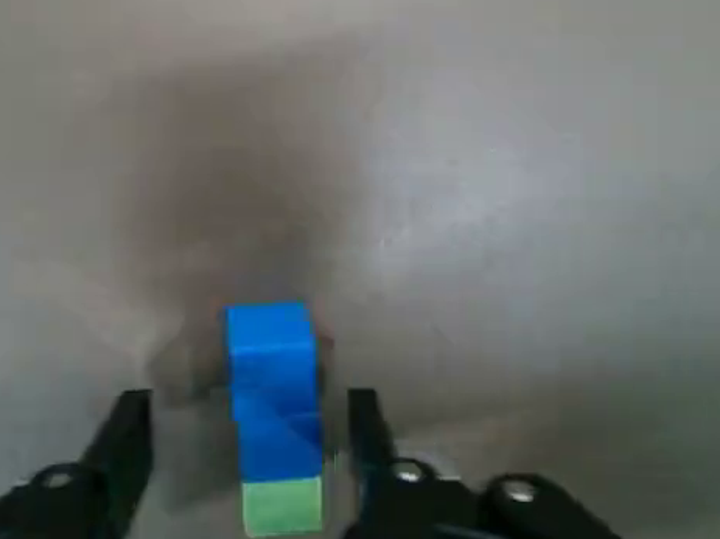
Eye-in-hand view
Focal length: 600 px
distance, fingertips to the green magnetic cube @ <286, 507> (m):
0.024
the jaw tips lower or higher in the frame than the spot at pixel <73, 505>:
higher
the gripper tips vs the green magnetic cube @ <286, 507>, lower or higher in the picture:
higher
